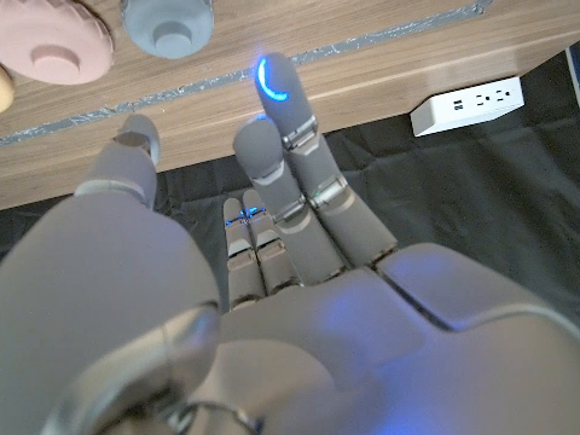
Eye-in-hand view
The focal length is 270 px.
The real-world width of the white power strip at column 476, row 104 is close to 2.2 in.
